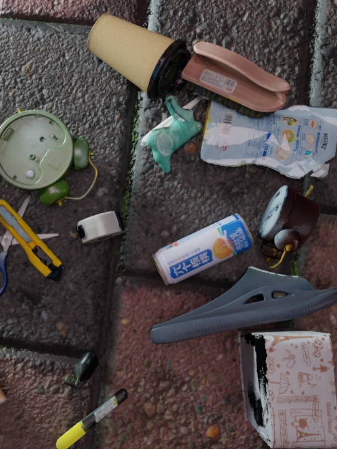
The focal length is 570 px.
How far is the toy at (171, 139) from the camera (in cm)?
83.4
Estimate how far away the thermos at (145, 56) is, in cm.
83.2
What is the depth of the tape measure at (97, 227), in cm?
81.1
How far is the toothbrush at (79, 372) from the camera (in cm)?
71.6
